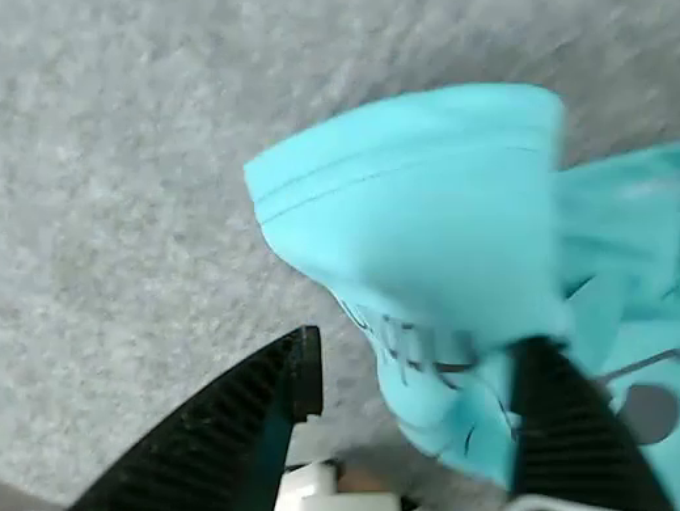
### How far back from the lens is the surface at (645, 118)?
It's about 20.1 centimeters away.

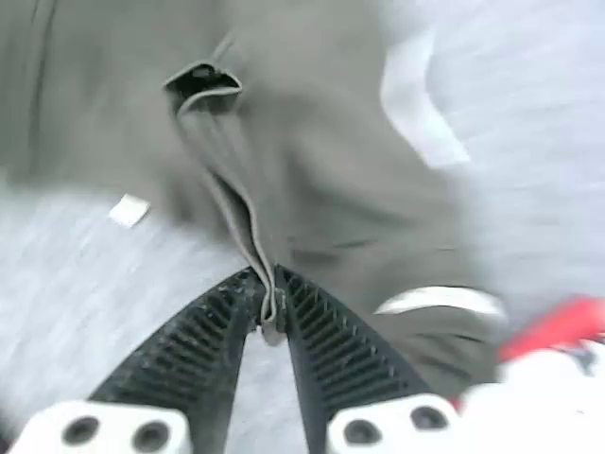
### How far back from the lens is the surface at (244, 439)?
It's about 28.0 centimeters away.

